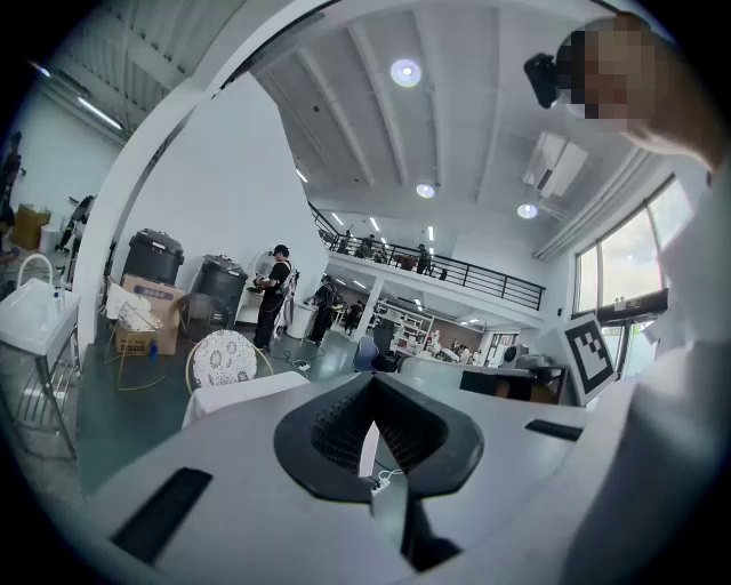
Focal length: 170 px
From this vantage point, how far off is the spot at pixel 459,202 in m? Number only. 5.05
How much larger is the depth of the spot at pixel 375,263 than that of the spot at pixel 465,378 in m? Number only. 5.58
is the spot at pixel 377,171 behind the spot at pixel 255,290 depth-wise yes
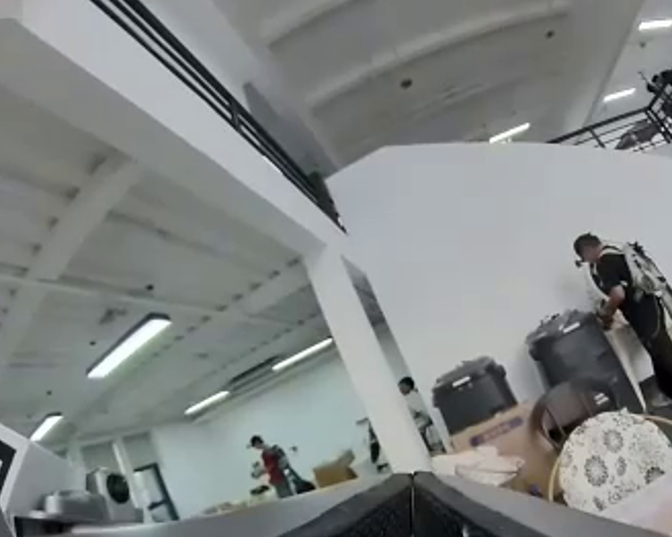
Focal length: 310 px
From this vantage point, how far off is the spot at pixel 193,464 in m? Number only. 4.75
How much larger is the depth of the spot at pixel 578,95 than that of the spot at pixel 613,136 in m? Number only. 1.06
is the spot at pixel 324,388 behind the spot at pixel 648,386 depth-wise yes
